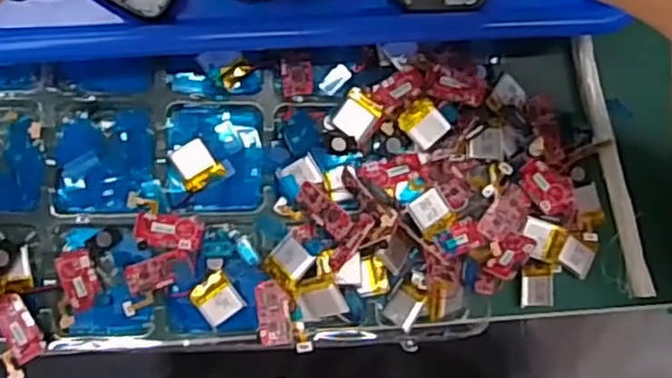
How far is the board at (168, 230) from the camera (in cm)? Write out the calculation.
Endpoints: (133, 228), (203, 234)
Real size ~ 3.2 cm
Apparent size = sqrt((203 - 133)**2 + (234 - 228)**2) = 70 px
Focal length ~ 700 px
Distance from the camera = focal length * real size / apparent size = 700 * 3.2 / 70 = 32.0 cm
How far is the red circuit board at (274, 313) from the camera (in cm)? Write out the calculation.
Endpoints: (270, 279), (277, 346)
Real size ~ 3.1 cm
Apparent size = sqrt((277 - 270)**2 + (346 - 279)**2) = 67 px
Distance from the camera = focal length * real size / apparent size = 700 * 3.1 / 67 = 32.4 cm
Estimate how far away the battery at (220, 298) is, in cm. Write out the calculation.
Endpoints: (203, 281), (230, 318)
Real size ~ 2.1 cm
Apparent size = sqrt((230 - 203)**2 + (318 - 281)**2) = 46 px
Distance from the camera = focal length * real size / apparent size = 700 * 2.1 / 46 = 32.0 cm
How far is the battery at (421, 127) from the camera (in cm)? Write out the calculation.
Endpoints: (407, 105), (438, 141)
Real size ~ 2.2 cm
Apparent size = sqrt((438 - 407)**2 + (141 - 105)**2) = 48 px
Distance from the camera = focal length * real size / apparent size = 700 * 2.2 / 48 = 32.1 cm
